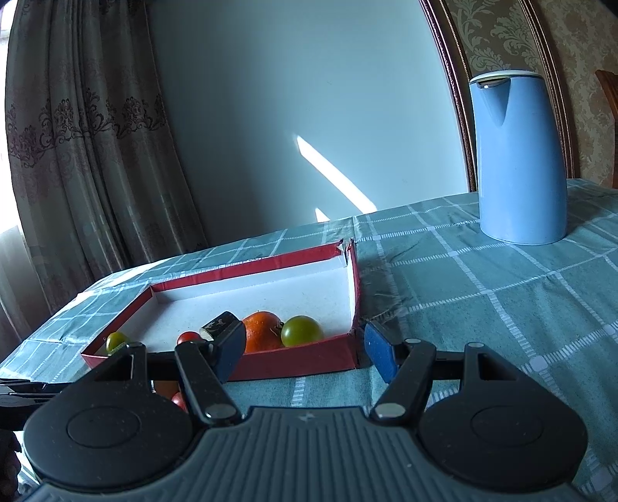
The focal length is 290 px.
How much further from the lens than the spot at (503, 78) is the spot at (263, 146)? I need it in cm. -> 87.5cm
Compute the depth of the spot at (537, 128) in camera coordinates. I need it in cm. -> 24.0cm
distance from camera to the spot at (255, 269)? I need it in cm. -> 39.1cm
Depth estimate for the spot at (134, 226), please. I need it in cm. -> 100.6cm
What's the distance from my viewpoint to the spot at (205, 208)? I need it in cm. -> 133.5cm
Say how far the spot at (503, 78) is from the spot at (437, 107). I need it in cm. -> 66.0cm
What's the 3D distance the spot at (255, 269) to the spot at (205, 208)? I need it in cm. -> 106.6cm
